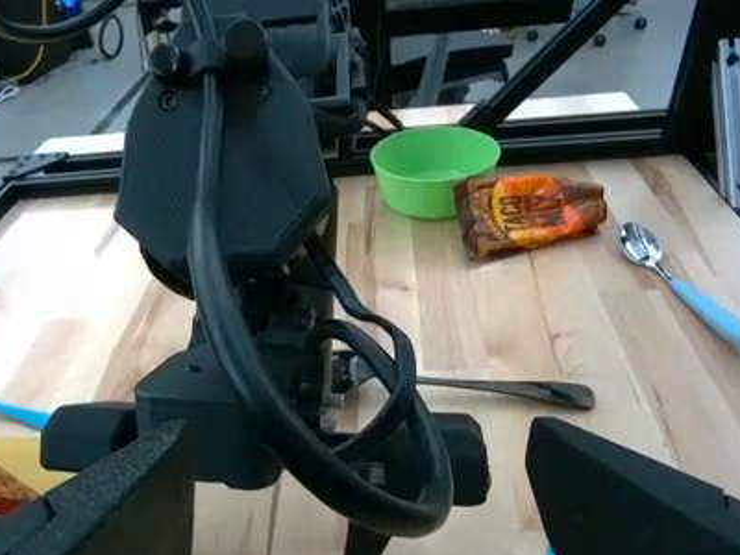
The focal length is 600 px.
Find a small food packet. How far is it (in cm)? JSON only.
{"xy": [520, 211], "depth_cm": 49.5}
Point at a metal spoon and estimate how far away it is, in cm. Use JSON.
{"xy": [641, 243], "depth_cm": 47.0}
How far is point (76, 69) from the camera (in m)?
4.432
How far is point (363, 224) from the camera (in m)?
0.561
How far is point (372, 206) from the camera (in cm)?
58.6
